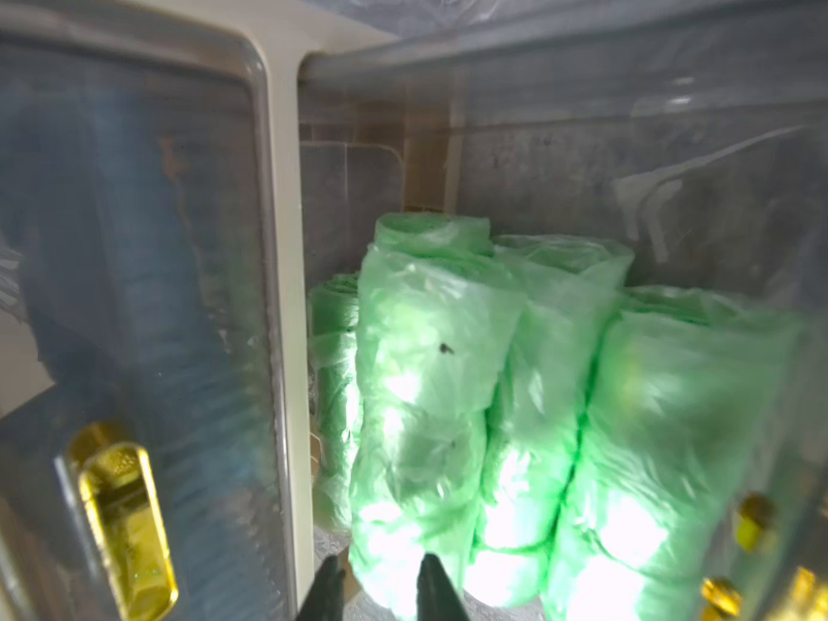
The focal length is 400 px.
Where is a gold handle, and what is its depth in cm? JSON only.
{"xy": [108, 461], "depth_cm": 8.6}
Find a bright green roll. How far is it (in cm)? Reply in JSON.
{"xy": [327, 488], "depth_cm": 16.6}
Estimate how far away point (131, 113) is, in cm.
7.5
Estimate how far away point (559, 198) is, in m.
0.134
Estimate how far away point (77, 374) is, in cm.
8.1
